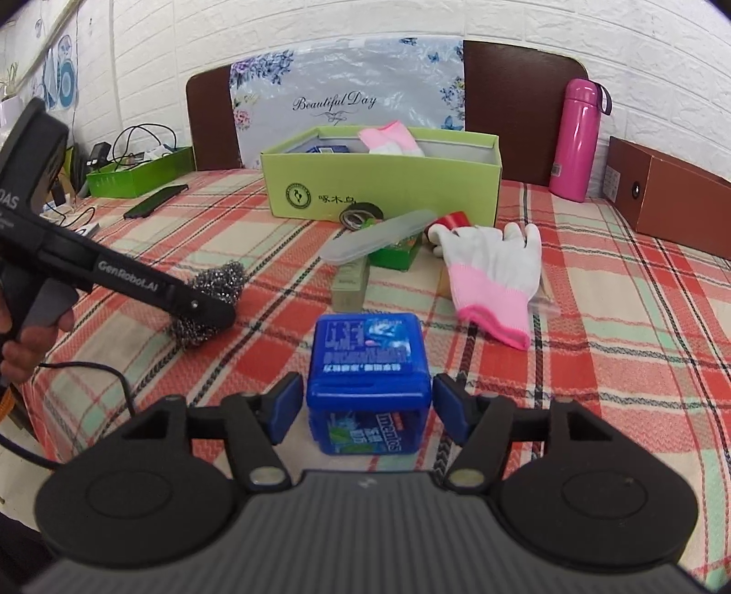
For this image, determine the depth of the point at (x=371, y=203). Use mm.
The point at (x=371, y=203) sits about 371 millimeters away.
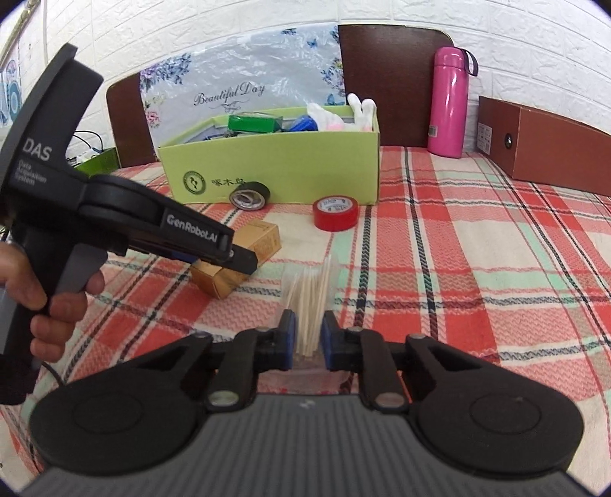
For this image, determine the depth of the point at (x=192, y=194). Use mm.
The point at (x=192, y=194) sits about 358 millimeters away.
